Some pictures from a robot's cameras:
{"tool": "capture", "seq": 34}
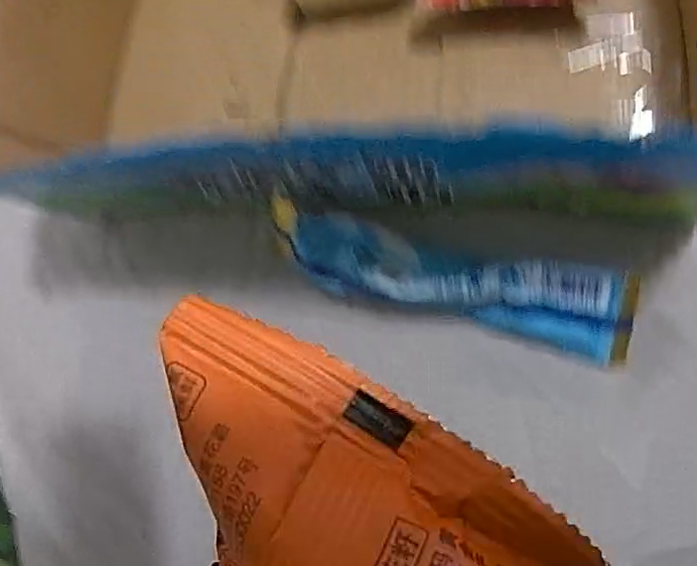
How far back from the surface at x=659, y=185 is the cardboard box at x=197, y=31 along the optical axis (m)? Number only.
0.144
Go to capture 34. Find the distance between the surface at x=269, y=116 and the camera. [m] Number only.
0.332
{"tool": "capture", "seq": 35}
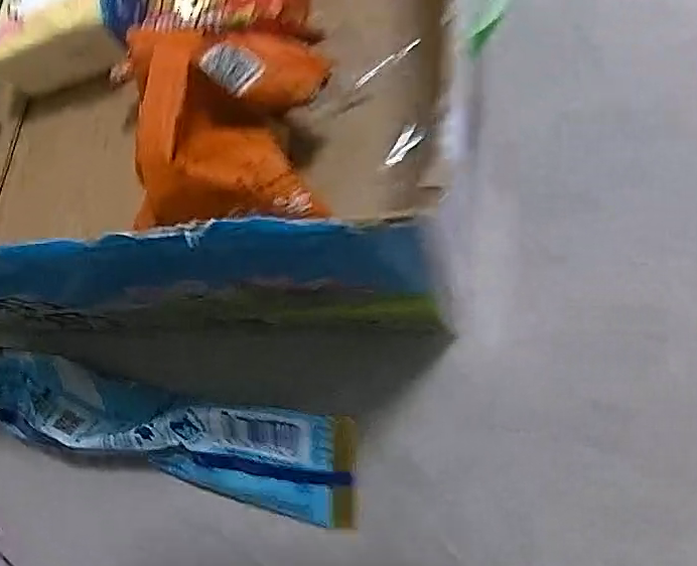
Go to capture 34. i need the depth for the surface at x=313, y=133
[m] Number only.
0.209
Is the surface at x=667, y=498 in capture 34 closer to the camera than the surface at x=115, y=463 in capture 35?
nope
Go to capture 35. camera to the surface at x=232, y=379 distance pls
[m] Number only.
0.200
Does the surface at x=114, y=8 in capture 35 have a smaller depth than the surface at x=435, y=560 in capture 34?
nope
